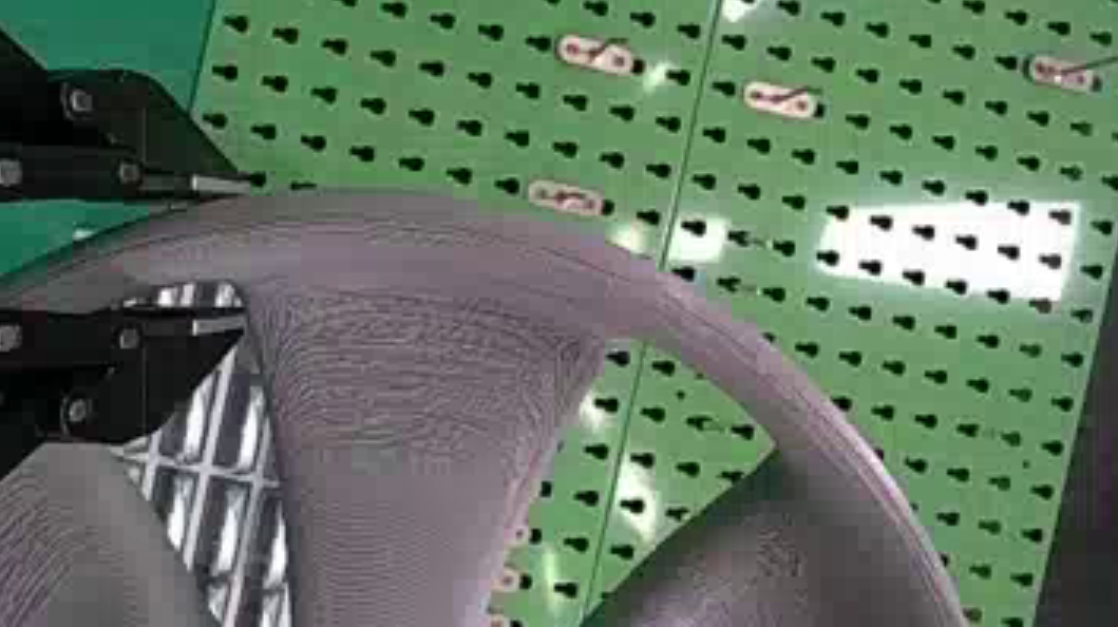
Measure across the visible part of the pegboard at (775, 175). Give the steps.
True size ≈ 85.7 cm
Endpoints: (209, 47), (1114, 253)
Apparent size = √((1114 − 209)² + (253 − 47)²) = 928 px
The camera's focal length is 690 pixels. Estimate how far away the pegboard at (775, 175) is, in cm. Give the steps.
Depth = focal length × true size ÷ apparent size = 690 × 85.7 ÷ 928 = 63.7 cm
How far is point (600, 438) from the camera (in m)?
0.618
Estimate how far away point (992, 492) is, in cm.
64.2
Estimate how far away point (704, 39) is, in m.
0.616
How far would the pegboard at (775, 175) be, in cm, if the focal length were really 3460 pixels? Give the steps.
Depth = focal length × true size ÷ apparent size = 3460 × 85.7 ÷ 928 = 319.5 cm
